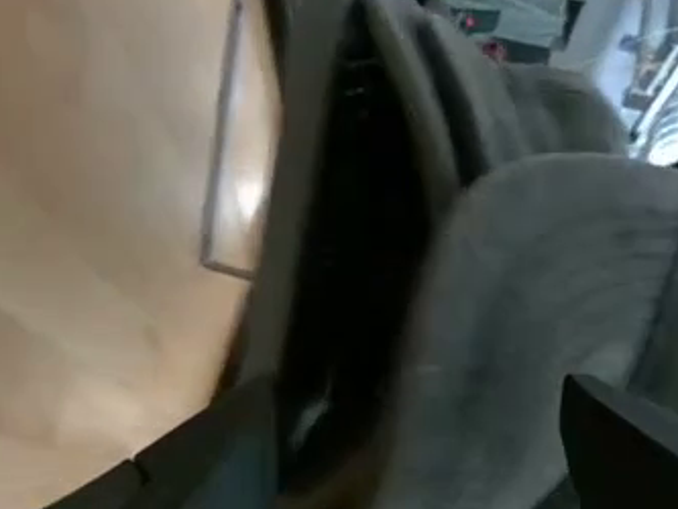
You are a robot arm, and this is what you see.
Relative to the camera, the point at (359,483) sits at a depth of 0.142 metres.
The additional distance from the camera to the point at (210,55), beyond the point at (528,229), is 0.321 metres.
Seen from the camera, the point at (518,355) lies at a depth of 0.146 metres.
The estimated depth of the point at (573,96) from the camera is 0.234 metres.
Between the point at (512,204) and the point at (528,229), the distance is 0.008 metres.
